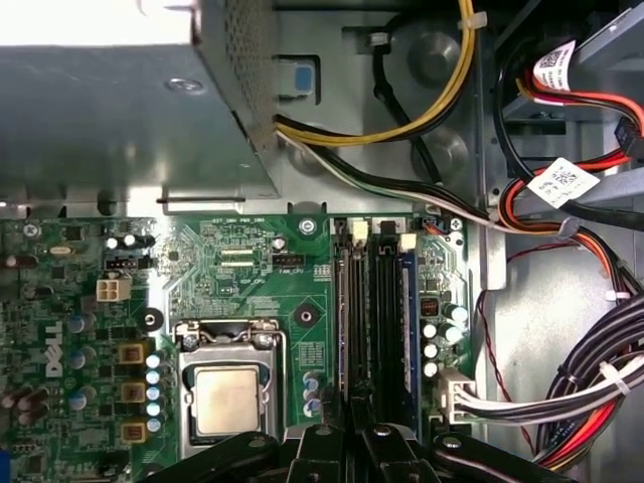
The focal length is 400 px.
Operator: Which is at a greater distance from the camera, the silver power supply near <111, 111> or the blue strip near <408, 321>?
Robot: The blue strip
